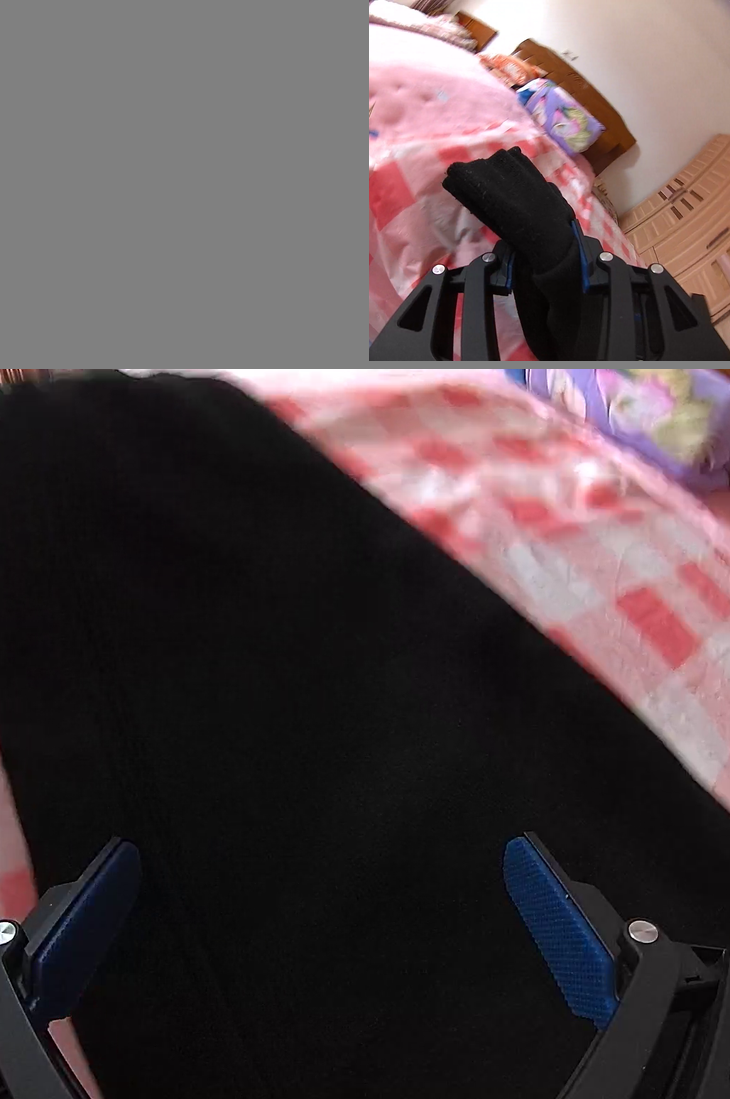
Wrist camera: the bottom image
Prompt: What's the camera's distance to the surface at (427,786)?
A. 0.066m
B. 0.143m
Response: B. 0.143m

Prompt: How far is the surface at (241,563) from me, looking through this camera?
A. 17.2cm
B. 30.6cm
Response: A. 17.2cm

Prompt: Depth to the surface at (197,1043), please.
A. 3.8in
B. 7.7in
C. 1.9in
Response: A. 3.8in

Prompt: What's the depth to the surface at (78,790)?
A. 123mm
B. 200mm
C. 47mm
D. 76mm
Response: A. 123mm

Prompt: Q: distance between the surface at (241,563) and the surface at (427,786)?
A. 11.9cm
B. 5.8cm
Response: A. 11.9cm

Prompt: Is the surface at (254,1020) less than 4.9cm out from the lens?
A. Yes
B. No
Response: B. No

